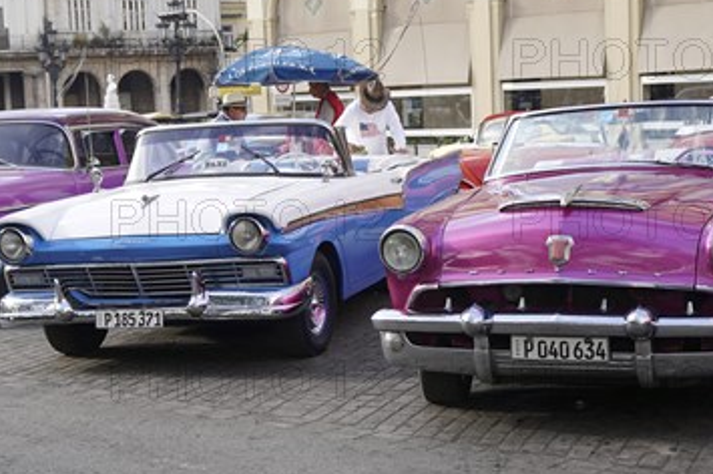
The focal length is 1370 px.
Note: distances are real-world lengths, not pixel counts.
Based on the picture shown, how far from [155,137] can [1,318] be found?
2065 mm

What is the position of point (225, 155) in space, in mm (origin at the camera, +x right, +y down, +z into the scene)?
(-891, -555, 9337)

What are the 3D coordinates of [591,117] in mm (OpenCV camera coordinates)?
(1304, -663, 7687)

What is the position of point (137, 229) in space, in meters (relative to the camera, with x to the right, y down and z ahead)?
(-1.27, -0.04, 7.91)

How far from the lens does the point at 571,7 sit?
2645 centimetres

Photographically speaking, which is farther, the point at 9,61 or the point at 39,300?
the point at 9,61

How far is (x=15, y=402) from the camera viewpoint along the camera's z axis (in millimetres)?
7245

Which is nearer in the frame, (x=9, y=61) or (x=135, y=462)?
(x=135, y=462)

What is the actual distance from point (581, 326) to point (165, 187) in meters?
3.76

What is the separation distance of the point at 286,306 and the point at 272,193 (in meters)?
0.83

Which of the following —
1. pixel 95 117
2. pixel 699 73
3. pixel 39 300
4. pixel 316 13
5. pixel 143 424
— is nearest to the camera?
pixel 143 424

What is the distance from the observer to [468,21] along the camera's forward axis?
27.7 meters

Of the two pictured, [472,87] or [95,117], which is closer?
[95,117]

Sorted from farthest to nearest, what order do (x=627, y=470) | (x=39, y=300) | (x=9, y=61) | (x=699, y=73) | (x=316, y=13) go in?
(x=9, y=61), (x=316, y=13), (x=699, y=73), (x=39, y=300), (x=627, y=470)

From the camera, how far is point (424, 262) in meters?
6.37

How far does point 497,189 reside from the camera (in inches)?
283

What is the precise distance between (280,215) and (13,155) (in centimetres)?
417

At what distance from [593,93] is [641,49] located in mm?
1591

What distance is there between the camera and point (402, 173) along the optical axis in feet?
33.4

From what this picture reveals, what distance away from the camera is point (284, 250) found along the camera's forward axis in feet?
25.6

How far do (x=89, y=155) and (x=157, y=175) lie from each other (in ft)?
7.30

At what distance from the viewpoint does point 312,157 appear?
30.3 feet

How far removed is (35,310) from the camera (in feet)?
26.2
